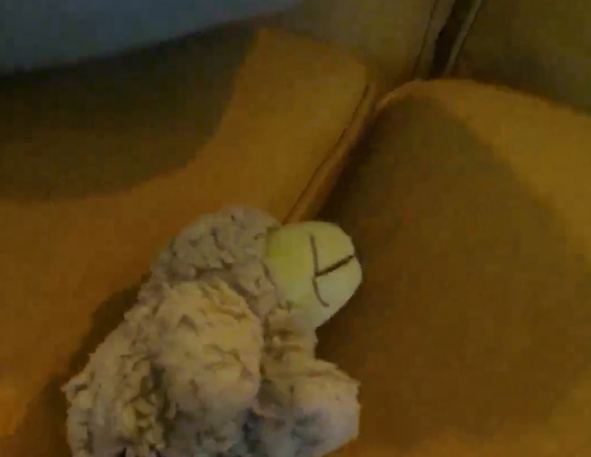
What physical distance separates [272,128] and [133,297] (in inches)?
5.10

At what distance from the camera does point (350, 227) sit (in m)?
0.245

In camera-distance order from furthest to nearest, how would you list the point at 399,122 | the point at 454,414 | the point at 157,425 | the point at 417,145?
the point at 399,122 → the point at 417,145 → the point at 454,414 → the point at 157,425

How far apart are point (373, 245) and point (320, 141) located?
0.085 m

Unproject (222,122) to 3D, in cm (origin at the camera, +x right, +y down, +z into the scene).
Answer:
(-3.1, -4.9, 25.4)

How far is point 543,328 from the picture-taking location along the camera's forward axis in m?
0.180

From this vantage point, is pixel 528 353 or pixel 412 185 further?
pixel 412 185

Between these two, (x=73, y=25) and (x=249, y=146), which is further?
(x=249, y=146)

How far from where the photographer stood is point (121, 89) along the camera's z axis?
0.242 m

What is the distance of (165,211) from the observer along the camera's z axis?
7.83 inches

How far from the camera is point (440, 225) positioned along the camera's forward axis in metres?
0.226

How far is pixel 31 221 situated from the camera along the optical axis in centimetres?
16.9

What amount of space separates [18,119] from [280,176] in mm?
114

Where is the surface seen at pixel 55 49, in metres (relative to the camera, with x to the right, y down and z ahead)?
(-0.069, -0.056, 0.158)

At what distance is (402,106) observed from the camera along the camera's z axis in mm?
346

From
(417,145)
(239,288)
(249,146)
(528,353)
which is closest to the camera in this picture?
(239,288)

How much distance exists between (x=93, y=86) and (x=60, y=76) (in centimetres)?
1.6

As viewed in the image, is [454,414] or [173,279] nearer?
[173,279]

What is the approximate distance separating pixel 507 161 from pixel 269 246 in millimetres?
168

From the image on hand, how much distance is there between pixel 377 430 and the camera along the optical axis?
0.471 feet

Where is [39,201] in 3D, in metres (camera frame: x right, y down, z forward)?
(-0.085, -0.011, 0.176)

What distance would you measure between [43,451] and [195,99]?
179mm

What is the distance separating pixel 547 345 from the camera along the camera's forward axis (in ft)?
0.572
